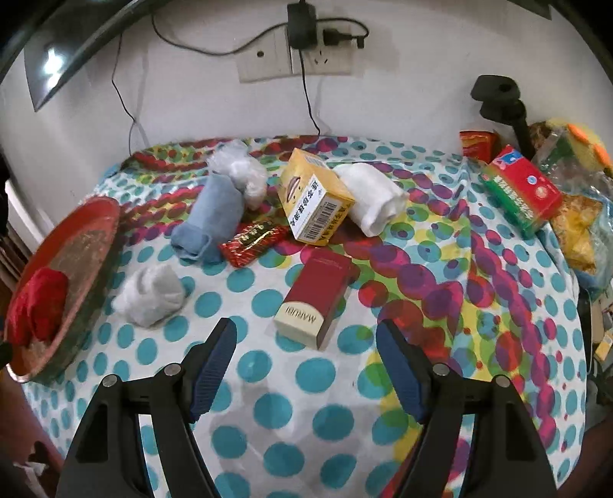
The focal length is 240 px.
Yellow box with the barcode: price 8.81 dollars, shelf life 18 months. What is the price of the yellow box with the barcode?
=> The yellow box with the barcode costs 8.81 dollars.
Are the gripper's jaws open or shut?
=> The gripper's jaws are open.
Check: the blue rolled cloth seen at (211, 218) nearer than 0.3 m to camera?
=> Yes.
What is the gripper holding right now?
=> Nothing
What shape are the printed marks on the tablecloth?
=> Most of the printed marks on the tablecloth are round dots.
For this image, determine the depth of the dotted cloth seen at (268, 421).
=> The dotted cloth seen at (268, 421) appears at a camera distance of 0.120 m.
